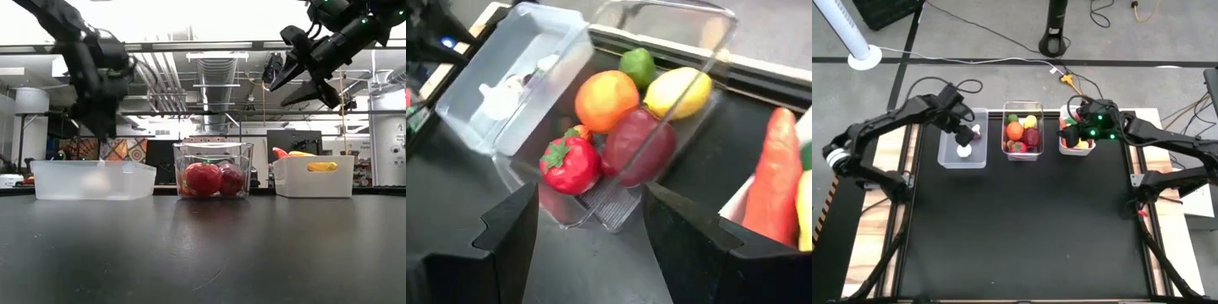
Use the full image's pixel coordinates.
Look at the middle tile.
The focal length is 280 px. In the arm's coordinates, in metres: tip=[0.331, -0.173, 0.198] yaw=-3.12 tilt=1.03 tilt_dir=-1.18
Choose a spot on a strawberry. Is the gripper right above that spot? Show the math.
Strawberry: at (569, 166)
Going straight down, the gripper lands at: (694, 270)
Offset right in the picture: about -0.089 m
Offset up in the picture: about 0.101 m
Picture right, in the arm's axes = (cos(yaw), sin(yaw)) = (cos(-3.12), sin(-3.12)) = (-1.000, -0.022)
Picture up, in the arm's axes = (-sin(yaw), cos(yaw)) = (0.022, -1.000)
Move = offset right * picture right + offset up * picture up = -0.089 * (-1.000, -0.022) + 0.101 * (0.022, -1.000) = (0.091, -0.099) m
New position = tip + move = (0.331, -0.173) + (0.091, -0.099) = (0.422, -0.272) m
Distance to move = sqrt(0.091^2 + (-0.099)^2) = 0.134 m
Lined up (within 0.02 m)? 0.134 >= 0.02, so no
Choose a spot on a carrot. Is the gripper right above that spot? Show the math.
Carrot: at (772, 173)
Going straight down, the gripper lands at: (694, 270)
Offset right in the picture: about 0.073 m
Offset up in the picture: about 0.035 m
Picture right, in the arm's axes = (cos(yaw), sin(yaw)) = (cos(-3.12), sin(-3.12)) = (-1.000, -0.022)
Picture up, in the arm's axes = (-sin(yaw), cos(yaw)) = (0.022, -1.000)
Move = offset right * picture right + offset up * picture up = 0.073 * (-1.000, -0.022) + 0.035 * (0.022, -1.000) = (-0.072, -0.037) m
New position = tip + move = (0.331, -0.173) + (-0.072, -0.037) = (0.259, -0.210) m
Distance to move = sqrt((-0.072)^2 + (-0.037)^2) = 0.081 m
Lined up (within 0.02 m)? 0.081 >= 0.02, so no
